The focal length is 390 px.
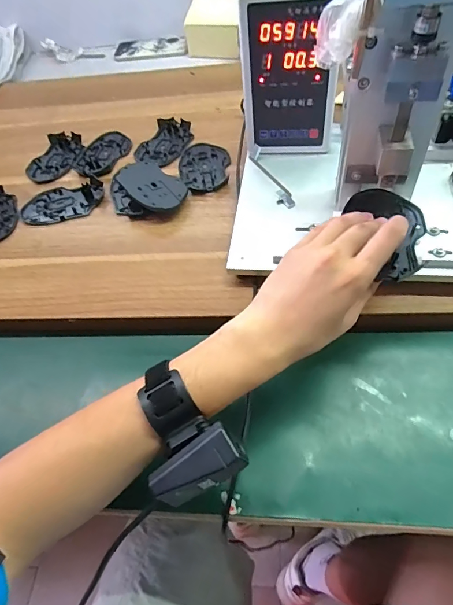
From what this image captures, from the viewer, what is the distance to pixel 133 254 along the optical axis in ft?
1.580

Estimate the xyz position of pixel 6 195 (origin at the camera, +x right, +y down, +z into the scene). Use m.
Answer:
(-0.325, -0.158, 0.575)

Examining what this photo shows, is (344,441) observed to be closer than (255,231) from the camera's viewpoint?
Yes

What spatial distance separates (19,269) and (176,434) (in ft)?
1.052

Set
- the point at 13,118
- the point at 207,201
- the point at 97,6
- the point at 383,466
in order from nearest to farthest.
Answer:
the point at 383,466 → the point at 207,201 → the point at 13,118 → the point at 97,6

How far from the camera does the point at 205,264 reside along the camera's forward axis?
1.496ft

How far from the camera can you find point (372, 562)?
1.804 ft

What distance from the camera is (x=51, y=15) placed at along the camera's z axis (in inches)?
36.57

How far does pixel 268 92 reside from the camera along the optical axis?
462mm

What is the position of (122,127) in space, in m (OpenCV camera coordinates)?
(-0.174, -0.291, 0.649)

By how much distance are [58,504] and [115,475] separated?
0.045 meters

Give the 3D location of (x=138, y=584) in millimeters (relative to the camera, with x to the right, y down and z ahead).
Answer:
(-94, 301, 416)

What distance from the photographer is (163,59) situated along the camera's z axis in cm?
86.0

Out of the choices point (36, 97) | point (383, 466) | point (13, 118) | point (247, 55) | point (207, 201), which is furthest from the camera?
point (36, 97)

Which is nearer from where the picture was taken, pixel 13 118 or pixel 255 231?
pixel 255 231

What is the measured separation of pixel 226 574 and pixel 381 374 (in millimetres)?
318

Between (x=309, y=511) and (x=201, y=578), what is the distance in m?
0.240

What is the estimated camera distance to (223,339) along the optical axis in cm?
31.1

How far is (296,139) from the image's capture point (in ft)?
1.652

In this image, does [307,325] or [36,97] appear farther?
[36,97]

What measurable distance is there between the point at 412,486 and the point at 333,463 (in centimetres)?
6.4

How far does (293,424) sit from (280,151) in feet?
1.159

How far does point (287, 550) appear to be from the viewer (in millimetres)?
949
